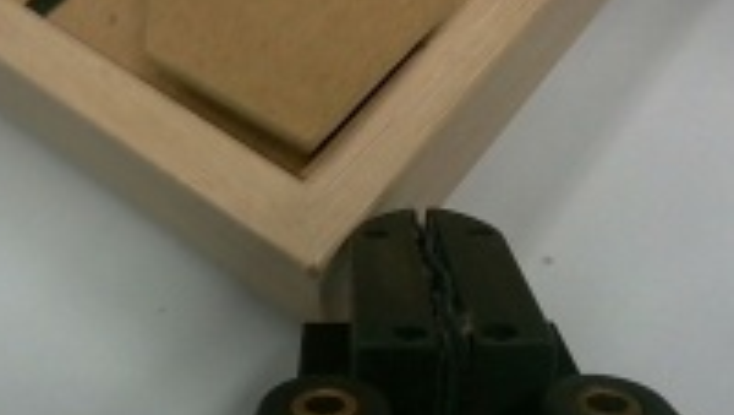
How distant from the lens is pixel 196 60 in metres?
0.112

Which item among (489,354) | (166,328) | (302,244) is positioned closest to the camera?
(489,354)

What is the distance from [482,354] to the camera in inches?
2.83

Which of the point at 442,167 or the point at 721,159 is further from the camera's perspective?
the point at 721,159

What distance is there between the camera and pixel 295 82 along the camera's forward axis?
10.8 cm

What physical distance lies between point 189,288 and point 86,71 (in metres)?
0.040

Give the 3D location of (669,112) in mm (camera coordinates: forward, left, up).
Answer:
(144, -53, 17)

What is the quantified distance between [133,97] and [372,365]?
5.2cm

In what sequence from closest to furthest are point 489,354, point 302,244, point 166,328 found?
point 489,354, point 302,244, point 166,328

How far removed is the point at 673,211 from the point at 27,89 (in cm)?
10.3

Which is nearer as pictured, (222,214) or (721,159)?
(222,214)

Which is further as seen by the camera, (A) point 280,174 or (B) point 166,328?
(B) point 166,328

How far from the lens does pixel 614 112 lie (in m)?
0.144

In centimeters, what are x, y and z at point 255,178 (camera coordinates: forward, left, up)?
(9.7, 1.4, 0.3)

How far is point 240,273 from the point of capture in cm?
12.5

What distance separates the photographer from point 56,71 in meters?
0.106

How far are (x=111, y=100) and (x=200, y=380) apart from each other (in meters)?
0.045

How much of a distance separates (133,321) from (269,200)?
0.147ft

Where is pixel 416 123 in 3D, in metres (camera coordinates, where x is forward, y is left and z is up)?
(0.100, -0.006, 0.010)

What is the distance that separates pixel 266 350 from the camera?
123 mm

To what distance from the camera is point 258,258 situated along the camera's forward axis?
0.329 feet

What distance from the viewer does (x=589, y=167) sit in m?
0.138

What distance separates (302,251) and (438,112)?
0.025 m
